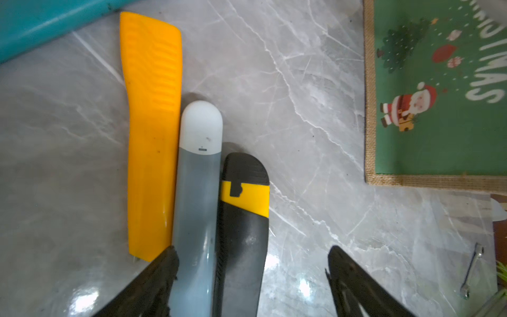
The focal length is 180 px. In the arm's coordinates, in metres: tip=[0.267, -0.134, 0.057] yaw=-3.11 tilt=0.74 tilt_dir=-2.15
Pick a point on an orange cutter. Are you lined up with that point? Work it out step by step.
Orange cutter: at (152, 137)
Where the gripper would land if it went straight down: (231, 239)
Error right in the picture ~ -0.051 m
Error up in the picture ~ 0.063 m
Picture right, in the arm's axes = (cos(yaw), sin(yaw)) = (cos(-3.11), sin(-3.11)) = (-1.000, -0.032)
Picture up, in the arm's axes = (-sin(yaw), cos(yaw)) = (0.032, -1.000)
Move = error right * picture right + error up * picture up = -0.051 * (-1.000, -0.032) + 0.063 * (0.032, -1.000) = (0.053, -0.061) m
Goal = tip + move = (0.267, -0.134) + (0.053, -0.061) = (0.320, -0.195) m
Distance to move = sqrt(0.053**2 + (-0.061)**2) = 0.081 m
Lined up (within 0.02 m)? 0.081 >= 0.02, so no
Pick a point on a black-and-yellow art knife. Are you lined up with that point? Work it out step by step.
Black-and-yellow art knife: at (241, 233)
Where the gripper would land if it went straight down: (231, 239)
Error right in the picture ~ 0.006 m
Error up in the picture ~ 0.003 m
Picture right, in the arm's axes = (cos(yaw), sin(yaw)) = (cos(-3.11), sin(-3.11)) = (-1.000, -0.032)
Picture up, in the arm's axes = (-sin(yaw), cos(yaw)) = (0.032, -1.000)
Move = error right * picture right + error up * picture up = 0.006 * (-1.000, -0.032) + 0.003 * (0.032, -1.000) = (-0.006, -0.003) m
Goal = tip + move = (0.267, -0.134) + (-0.006, -0.003) = (0.261, -0.137) m
Distance to move = sqrt((-0.006)**2 + (-0.003)**2) = 0.007 m
Lined up (within 0.02 m)? 0.007 < 0.02, so yes
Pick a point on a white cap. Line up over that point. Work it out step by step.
White cap: at (201, 127)
Where the gripper would land if it went straight down: (231, 239)
Error right in the picture ~ -0.024 m
Error up in the picture ~ 0.071 m
Picture right, in the arm's axes = (cos(yaw), sin(yaw)) = (cos(-3.11), sin(-3.11)) = (-1.000, -0.032)
Picture up, in the arm's axes = (-sin(yaw), cos(yaw)) = (0.032, -1.000)
Move = error right * picture right + error up * picture up = -0.024 * (-1.000, -0.032) + 0.071 * (0.032, -1.000) = (0.026, -0.070) m
Goal = tip + move = (0.267, -0.134) + (0.026, -0.070) = (0.293, -0.204) m
Distance to move = sqrt(0.026**2 + (-0.070)**2) = 0.075 m
Lined up before moving (within 0.02 m)? 0.075 >= 0.02, so no
